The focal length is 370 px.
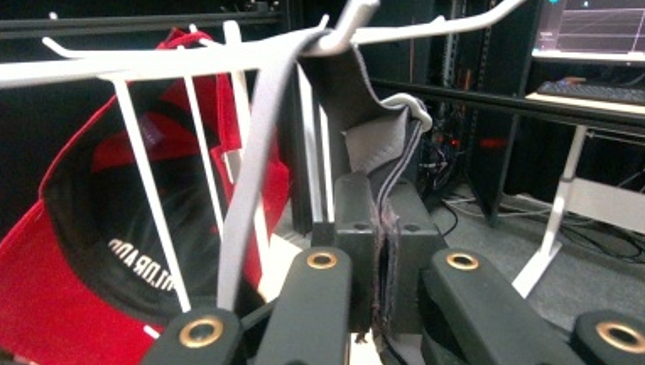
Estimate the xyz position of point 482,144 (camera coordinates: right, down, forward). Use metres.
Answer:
(0.800, -0.190, 1.813)

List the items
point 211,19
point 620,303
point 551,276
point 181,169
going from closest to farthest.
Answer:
point 181,169
point 211,19
point 620,303
point 551,276

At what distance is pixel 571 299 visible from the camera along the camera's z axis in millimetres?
1349

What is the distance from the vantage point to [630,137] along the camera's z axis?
1.412 meters

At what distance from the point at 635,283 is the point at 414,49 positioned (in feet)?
4.194

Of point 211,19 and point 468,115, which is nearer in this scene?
point 211,19

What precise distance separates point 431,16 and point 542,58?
0.427 m

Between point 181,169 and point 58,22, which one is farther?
point 58,22

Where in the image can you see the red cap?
(61, 281)

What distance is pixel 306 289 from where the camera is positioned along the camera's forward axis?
6.4 cm

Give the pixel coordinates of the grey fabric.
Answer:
(360,95)

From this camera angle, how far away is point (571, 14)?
3.956 ft

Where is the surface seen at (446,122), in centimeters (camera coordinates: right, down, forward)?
(65.0, -31.3, 190.1)

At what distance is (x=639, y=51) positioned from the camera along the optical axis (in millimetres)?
1120

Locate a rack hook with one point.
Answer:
(348, 22)

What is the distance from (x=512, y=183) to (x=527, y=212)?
21.0 centimetres

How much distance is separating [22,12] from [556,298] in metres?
1.883

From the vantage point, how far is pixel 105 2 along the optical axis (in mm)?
1034

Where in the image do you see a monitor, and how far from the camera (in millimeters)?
[617,19], 1132 millimeters

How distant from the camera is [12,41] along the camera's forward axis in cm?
89.1

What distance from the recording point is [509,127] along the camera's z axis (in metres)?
1.430
